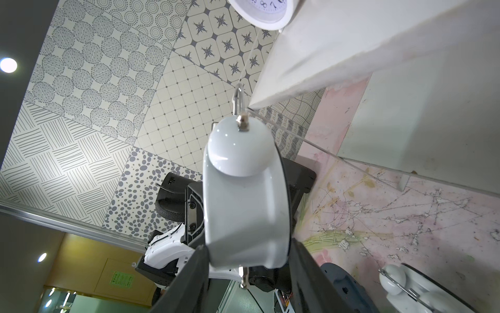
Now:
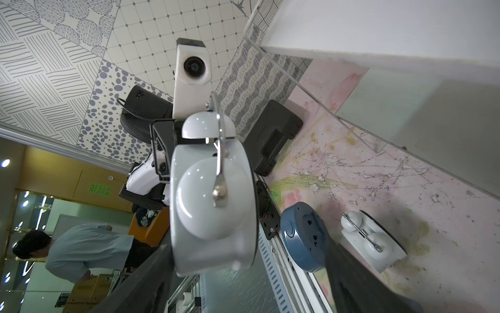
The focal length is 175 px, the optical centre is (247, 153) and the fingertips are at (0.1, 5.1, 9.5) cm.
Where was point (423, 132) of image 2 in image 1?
[428, 150]
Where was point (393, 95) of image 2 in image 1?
[386, 124]
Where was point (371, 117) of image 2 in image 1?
[372, 149]
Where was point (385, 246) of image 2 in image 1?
[448, 310]
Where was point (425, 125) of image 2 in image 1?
[428, 144]
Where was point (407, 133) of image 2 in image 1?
[413, 155]
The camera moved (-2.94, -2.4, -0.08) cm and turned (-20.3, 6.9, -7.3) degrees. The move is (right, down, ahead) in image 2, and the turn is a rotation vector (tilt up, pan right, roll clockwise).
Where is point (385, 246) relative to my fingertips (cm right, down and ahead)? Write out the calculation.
Match in image 1: (448, 310)
Lens distortion: small, but non-square pixels can throw off triangulation
Estimated depth ≈ 24.5 cm
Right of the camera ≈ 19.3 cm
Down from the camera ≈ 12.1 cm
From the fingertips = (right, down, depth) - fingertips = (19.3, 12.1, 24.5) - (0.1, 5.1, 9.5) = (19.2, 7.0, 15.0) cm
Would the fingertips close on that exact spot? no
